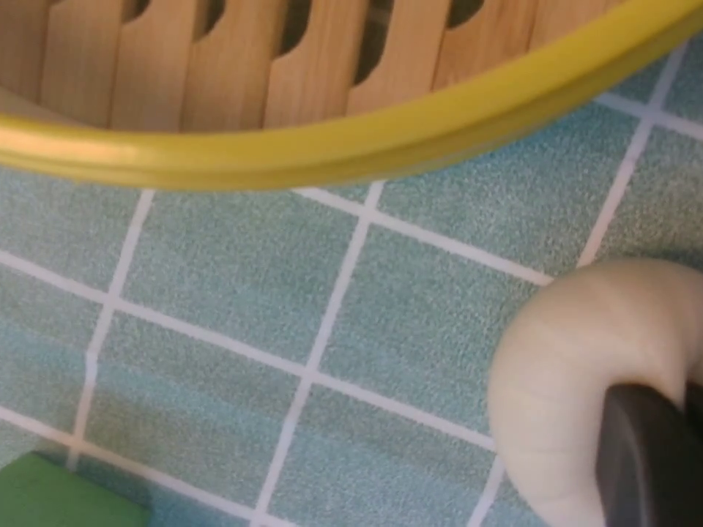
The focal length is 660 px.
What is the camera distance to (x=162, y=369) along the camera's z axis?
16.1cm

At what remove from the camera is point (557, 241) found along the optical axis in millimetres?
142

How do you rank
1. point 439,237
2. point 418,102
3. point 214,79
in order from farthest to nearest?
point 439,237
point 214,79
point 418,102

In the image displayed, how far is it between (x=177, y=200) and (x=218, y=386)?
45mm

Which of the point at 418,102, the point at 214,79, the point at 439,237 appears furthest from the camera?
the point at 439,237

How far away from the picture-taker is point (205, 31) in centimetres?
12.1

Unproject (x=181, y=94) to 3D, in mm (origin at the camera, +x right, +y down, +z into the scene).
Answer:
(-30, -30, 120)

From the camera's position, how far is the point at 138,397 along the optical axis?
0.164 metres

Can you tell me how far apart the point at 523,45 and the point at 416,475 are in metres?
0.099

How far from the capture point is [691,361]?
106mm

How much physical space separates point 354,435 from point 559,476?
2.14 inches

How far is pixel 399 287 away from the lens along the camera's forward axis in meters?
0.149

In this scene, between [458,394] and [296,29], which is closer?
[296,29]

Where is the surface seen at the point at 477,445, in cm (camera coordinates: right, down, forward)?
(2.9, 4.2, 15.1)

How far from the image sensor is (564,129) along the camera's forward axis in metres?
0.138

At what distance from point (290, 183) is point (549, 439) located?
0.066 m

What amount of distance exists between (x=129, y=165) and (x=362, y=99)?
0.043 metres

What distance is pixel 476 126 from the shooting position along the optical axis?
3.06 inches

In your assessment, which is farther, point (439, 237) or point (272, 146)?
point (439, 237)

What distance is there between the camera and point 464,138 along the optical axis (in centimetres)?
8.0

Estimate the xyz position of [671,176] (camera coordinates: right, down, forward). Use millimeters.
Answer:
(67, -18, 136)

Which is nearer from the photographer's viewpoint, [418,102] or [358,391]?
[418,102]
